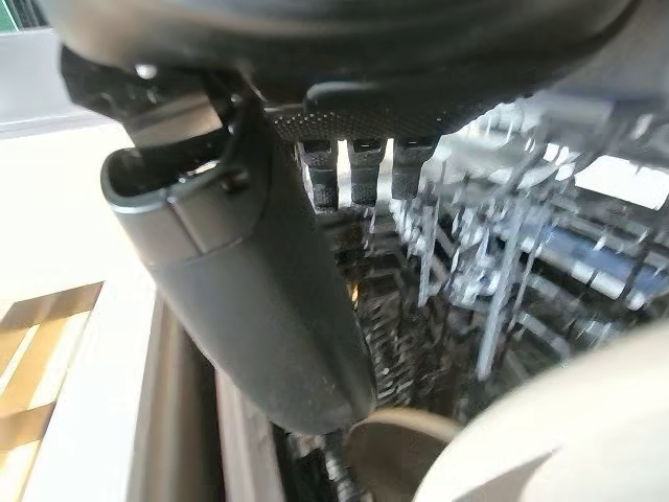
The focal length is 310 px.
Operator: Is the surface at (325, 417) at less than 0.1 metres from the camera? True or false?
Robot: True
Operator: How distant is the surface at (616, 391) from the surface at (346, 371)?
Robot: 0.067 metres
Operator: camera to the surface at (601, 452) distance pls
Robot: 0.079 metres
